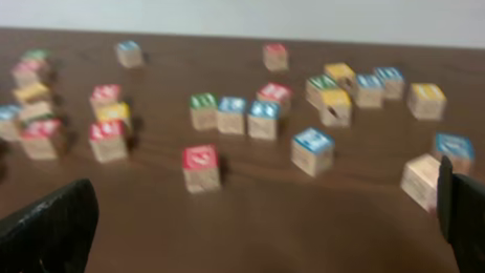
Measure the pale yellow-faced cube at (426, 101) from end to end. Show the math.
Physical span ~ 4.3 cm
Edges: (426, 84), (426, 119)
Span in pixels = 119 - 84 = 35 px
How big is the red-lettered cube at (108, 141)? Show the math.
Physical span ~ 4.0 cm
Edges: (105, 122), (112, 159)
Span in pixels = sqrt((112 - 105)**2 + (159 - 122)**2) = 38 px
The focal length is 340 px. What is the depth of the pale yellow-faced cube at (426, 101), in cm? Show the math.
Distance = focal length * physical span / span in pixels = 340 * 4.3 / 35 = 41.8 cm
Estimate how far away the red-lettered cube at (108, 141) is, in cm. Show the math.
Distance = focal length * physical span / span in pixels = 340 * 4.0 / 38 = 35.8 cm
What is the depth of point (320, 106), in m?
0.42
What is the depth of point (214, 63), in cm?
54.7
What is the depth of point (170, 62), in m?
0.56
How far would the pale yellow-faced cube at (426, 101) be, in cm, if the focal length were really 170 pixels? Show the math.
Distance = focal length * physical span / span in pixels = 170 * 4.3 / 35 = 20.9 cm
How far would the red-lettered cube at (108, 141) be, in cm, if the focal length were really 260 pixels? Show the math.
Distance = focal length * physical span / span in pixels = 260 * 4.0 / 38 = 27.4 cm
